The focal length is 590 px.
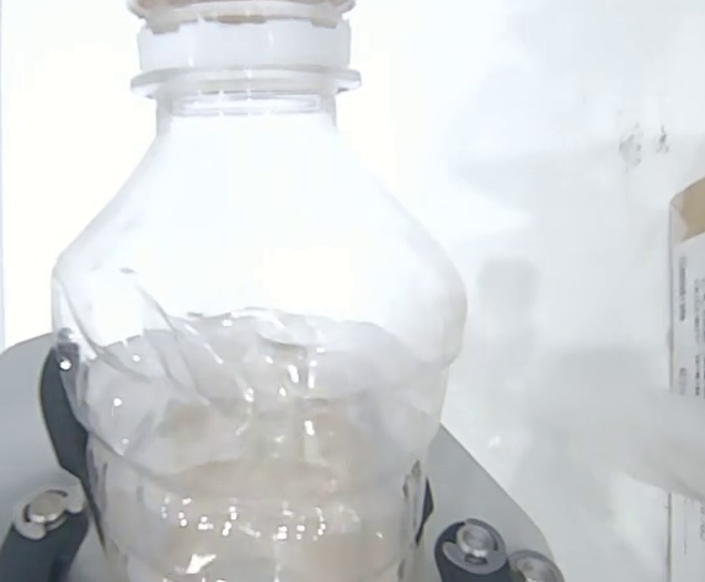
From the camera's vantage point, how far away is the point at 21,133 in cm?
40.6

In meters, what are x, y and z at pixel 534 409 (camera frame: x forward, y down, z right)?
(0.348, 0.067, 0.103)

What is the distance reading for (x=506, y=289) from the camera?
35.3cm

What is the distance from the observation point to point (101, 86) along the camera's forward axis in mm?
398

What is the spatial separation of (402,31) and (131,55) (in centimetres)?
17.5

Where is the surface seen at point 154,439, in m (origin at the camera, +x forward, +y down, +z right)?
(0.087, 0.023, -0.031)

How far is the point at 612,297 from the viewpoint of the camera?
1.132 feet

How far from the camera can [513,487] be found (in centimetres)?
34.8

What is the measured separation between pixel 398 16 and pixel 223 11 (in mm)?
308

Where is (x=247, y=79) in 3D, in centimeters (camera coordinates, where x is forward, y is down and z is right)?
(8.9, -3.0, -1.5)

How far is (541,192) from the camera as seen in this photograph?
1.158ft

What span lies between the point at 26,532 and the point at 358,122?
324 millimetres

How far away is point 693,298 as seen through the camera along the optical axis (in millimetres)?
306

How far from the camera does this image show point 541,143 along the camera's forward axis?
0.355m

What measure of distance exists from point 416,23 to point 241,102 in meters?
0.308

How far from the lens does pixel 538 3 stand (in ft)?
1.177
